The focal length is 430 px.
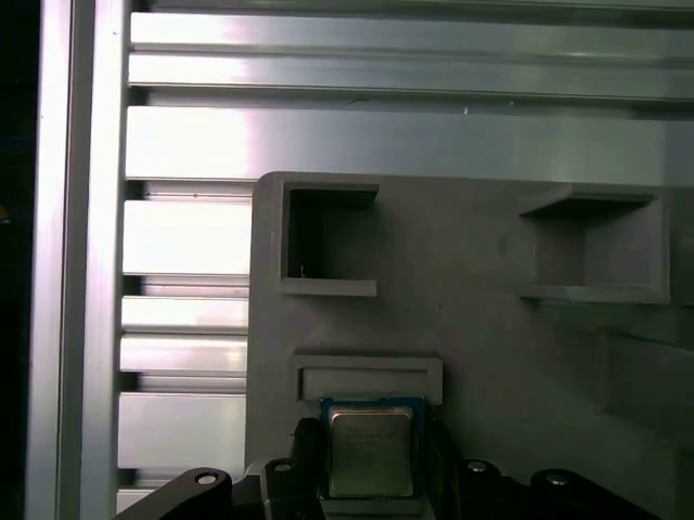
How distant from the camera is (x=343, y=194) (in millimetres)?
144

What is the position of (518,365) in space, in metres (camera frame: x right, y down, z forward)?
(0.069, 0.041, 0.172)

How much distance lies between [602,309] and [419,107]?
113 mm

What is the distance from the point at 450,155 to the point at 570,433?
124 millimetres

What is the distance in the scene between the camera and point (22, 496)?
174mm

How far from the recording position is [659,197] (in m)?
0.14

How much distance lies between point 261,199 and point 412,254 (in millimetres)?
64

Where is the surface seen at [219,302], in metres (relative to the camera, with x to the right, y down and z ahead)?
(-0.053, 0.016, 0.178)

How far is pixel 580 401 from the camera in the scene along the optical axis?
0.17 m

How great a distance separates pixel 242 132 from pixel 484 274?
11.6cm

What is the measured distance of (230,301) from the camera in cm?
17.8

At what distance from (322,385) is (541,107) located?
0.15 m

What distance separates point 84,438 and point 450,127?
0.657 feet

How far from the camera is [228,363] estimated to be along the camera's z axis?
0.582ft

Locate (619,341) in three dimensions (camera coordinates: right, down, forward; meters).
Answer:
(0.105, 0.030, 0.164)

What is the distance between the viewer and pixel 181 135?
17.9cm

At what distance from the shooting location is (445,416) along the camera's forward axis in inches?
6.73

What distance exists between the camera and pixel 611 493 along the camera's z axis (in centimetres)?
9.6
